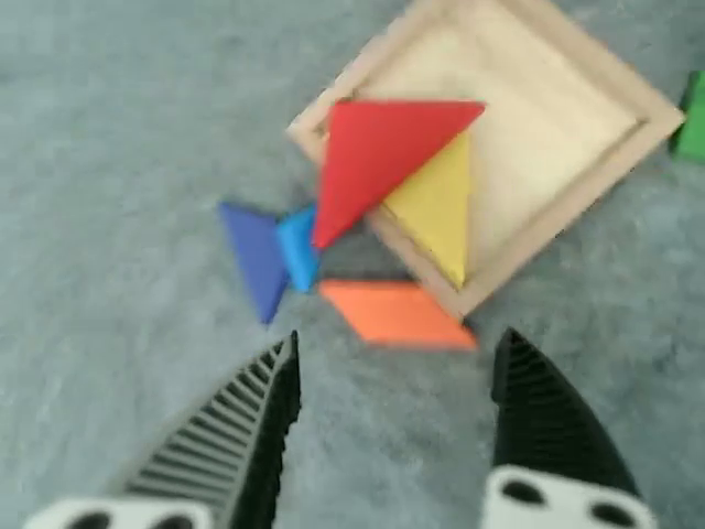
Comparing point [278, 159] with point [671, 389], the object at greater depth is point [278, 159].
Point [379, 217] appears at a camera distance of 0.23 m.
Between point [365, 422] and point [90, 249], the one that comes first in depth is point [365, 422].
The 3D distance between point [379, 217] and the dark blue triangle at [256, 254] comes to 0.06 m.
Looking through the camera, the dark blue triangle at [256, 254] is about 0.24 m away.
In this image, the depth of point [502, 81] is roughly 0.23 m.
